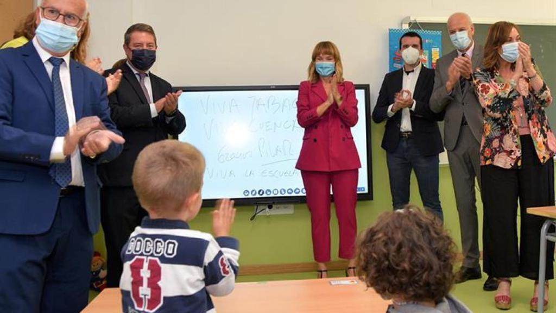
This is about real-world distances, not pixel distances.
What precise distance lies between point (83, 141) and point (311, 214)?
6.70 ft

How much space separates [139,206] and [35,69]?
112 cm

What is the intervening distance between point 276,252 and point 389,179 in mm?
1154

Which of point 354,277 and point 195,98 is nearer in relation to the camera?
point 354,277

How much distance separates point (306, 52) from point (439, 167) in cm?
156

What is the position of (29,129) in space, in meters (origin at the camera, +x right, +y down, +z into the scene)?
(-0.90, -0.10, 1.66)

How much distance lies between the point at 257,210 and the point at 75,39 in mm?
2359

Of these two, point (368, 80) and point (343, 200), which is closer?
point (343, 200)

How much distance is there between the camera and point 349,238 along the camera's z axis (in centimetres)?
337

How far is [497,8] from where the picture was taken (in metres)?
4.31

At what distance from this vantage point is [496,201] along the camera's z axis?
114 inches

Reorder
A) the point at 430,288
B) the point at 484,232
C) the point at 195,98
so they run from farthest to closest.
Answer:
1. the point at 195,98
2. the point at 484,232
3. the point at 430,288

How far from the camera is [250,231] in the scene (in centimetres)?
393

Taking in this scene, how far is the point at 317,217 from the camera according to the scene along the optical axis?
11.0ft

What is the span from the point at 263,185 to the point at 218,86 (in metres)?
0.92

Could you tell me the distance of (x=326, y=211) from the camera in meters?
3.34

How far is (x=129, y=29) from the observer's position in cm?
286

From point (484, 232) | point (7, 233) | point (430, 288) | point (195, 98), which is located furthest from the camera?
point (195, 98)

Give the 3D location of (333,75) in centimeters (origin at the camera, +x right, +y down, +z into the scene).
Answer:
(41, -59, 334)

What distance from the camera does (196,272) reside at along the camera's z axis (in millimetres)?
1179

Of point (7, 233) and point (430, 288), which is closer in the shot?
point (430, 288)

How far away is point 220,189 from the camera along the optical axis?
3818mm

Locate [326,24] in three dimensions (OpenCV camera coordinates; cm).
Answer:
(43, -116, 405)
